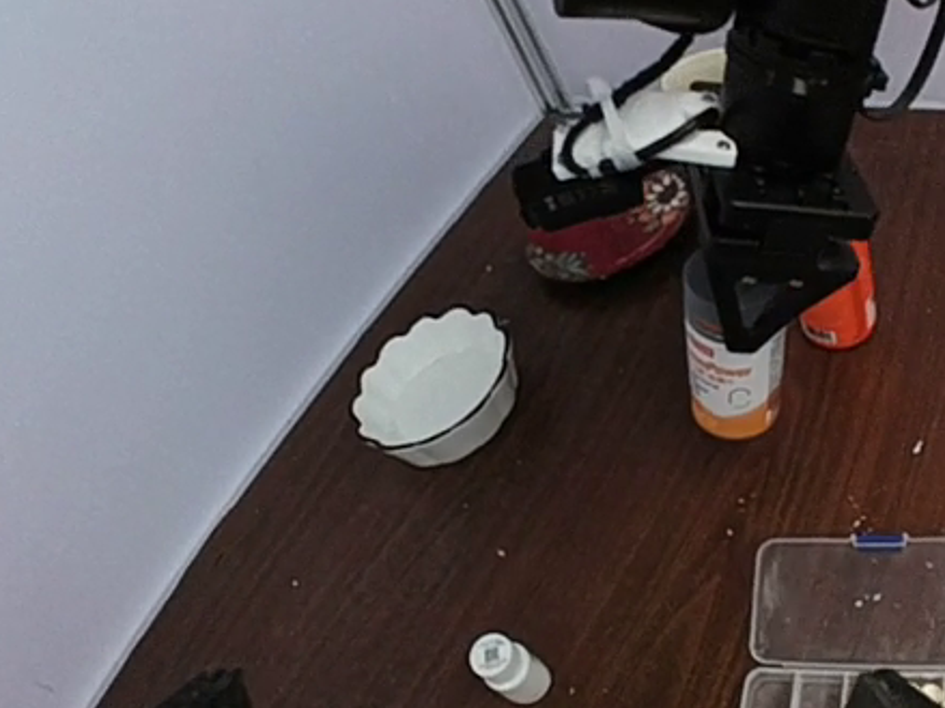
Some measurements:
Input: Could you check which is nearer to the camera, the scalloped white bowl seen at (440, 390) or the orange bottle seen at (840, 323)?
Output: orange bottle
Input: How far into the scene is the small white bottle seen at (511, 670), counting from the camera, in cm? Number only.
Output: 36.0
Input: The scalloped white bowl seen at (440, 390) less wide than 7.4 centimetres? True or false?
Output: False
